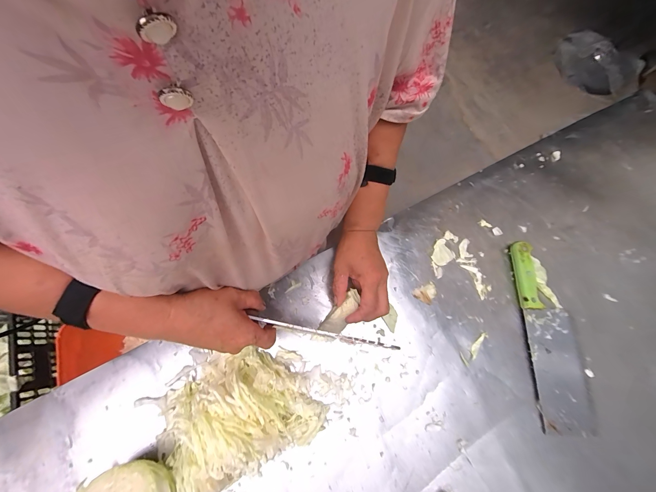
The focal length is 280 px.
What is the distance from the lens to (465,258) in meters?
0.486

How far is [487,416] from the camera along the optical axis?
41.5 centimetres

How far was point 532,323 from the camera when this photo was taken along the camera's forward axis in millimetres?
453

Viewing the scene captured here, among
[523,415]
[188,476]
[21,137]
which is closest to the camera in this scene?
[21,137]

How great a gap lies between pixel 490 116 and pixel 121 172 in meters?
1.940

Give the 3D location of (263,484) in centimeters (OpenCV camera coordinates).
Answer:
(-8.7, 32.0, 37.8)

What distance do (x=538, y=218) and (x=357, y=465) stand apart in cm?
51.5

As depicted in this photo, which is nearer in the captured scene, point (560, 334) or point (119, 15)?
point (119, 15)

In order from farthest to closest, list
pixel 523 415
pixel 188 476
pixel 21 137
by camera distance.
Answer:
1. pixel 523 415
2. pixel 188 476
3. pixel 21 137

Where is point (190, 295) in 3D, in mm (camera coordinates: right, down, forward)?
(-144, 52, 297)

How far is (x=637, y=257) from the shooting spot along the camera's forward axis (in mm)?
508

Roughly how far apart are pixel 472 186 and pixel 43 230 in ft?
1.931

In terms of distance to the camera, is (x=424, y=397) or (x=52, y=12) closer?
(x=52, y=12)

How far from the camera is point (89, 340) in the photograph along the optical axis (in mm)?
910

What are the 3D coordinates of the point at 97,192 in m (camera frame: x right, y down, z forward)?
(-0.128, -0.029, 0.156)

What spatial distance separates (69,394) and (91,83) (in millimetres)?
484

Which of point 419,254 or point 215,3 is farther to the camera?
point 419,254

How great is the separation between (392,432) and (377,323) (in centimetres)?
15.2

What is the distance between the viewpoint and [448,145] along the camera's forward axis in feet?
5.124

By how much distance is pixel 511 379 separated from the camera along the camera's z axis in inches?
17.10

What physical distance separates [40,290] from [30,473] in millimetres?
311

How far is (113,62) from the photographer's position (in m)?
0.118

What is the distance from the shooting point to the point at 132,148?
5.72 inches
